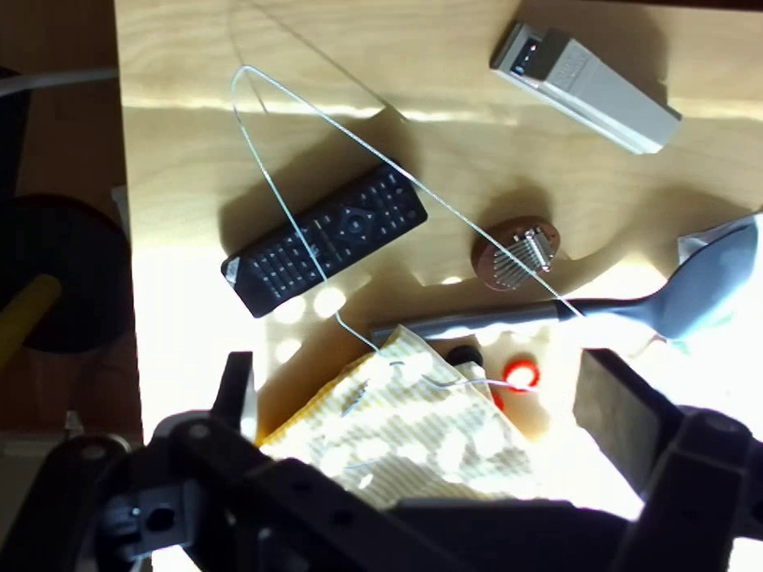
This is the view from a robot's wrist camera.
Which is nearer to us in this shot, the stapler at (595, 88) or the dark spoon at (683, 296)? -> The stapler is the nearer one.
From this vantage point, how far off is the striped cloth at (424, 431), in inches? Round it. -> 20in from the camera.
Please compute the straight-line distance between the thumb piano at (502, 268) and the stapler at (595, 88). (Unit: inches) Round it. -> The distance is about 6in.
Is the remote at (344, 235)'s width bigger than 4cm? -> Yes.
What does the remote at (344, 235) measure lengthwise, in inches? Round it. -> My estimate is 6in.
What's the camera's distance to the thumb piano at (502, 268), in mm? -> That's 474mm.
